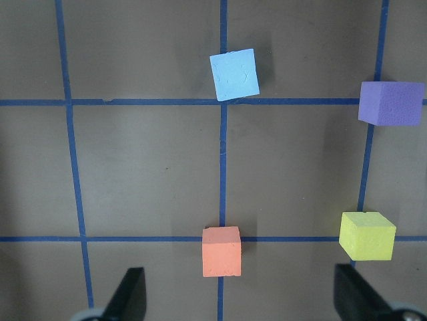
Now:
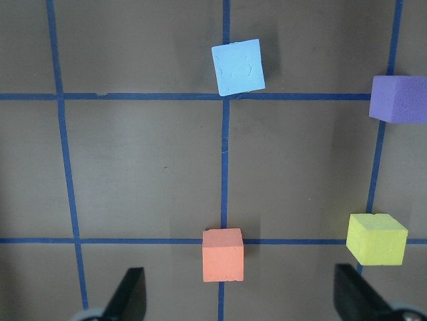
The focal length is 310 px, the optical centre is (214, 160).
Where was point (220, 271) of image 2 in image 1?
[219, 266]
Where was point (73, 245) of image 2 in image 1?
[79, 243]
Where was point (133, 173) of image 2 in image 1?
[136, 174]
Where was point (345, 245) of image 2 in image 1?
[338, 242]
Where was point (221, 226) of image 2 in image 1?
[219, 224]
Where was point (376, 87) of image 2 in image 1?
[364, 93]
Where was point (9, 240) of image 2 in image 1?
[18, 238]
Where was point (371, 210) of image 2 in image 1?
[362, 209]
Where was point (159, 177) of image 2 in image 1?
[161, 178]
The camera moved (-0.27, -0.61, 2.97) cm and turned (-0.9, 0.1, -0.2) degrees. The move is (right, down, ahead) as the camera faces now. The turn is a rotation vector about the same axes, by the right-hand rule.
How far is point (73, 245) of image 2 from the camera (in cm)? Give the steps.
Match in image 1: (79, 243)
Lens distortion: small
Corrected for the turn = (79, 243) rotated by (0.9, -0.1, 0.2) degrees = (79, 237)
Shift in y = 237 - 245 = -8 px, too small to triangulate
Estimated depth: about 52.5 cm
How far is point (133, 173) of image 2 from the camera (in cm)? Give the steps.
Match in image 1: (136, 174)
Lens distortion: small
Corrected for the turn = (136, 174) rotated by (0.9, -0.1, 0.2) degrees = (135, 169)
Shift in y = 169 - 173 = -4 px, too small to triangulate
Estimated depth: about 49.1 cm
